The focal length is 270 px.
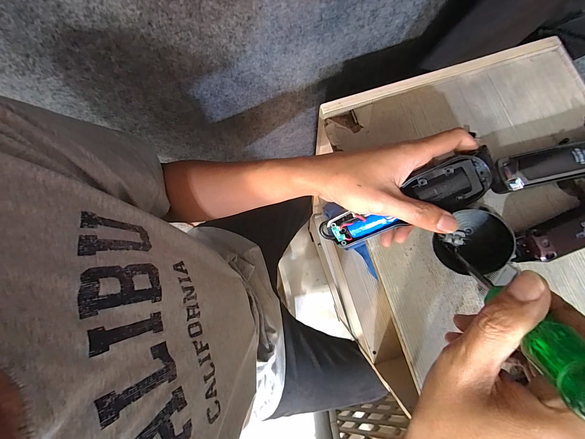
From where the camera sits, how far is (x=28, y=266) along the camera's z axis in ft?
0.595

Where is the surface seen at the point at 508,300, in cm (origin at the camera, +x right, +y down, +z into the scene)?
(11.6, 4.4, 14.5)

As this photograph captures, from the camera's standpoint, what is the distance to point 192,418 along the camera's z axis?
254mm

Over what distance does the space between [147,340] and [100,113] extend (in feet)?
1.063

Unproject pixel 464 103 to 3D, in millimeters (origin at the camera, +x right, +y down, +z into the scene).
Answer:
(206, -139, 323)

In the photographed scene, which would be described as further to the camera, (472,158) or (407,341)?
(407,341)

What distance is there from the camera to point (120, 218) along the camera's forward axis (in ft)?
0.897

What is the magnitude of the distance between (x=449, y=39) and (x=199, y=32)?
0.277 m

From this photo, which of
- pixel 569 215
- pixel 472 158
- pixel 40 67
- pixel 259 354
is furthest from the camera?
pixel 259 354

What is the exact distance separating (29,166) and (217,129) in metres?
0.318

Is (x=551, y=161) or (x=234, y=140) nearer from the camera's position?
(x=551, y=161)

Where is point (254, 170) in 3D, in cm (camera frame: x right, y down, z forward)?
(-4.3, -5.5, 30.6)

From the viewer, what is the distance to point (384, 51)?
0.437 meters

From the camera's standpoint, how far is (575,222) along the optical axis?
0.832ft

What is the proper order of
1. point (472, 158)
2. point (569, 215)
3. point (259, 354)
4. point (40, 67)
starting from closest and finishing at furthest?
point (472, 158) → point (569, 215) → point (40, 67) → point (259, 354)

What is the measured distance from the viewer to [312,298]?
114.1cm

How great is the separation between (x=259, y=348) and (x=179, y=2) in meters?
0.525

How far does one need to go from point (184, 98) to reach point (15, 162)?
0.246m

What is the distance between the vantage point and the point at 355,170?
0.810 ft

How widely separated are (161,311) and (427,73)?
1.307 feet

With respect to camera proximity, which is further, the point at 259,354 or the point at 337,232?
the point at 259,354

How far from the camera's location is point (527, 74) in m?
0.322

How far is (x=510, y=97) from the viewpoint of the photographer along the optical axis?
12.60 inches
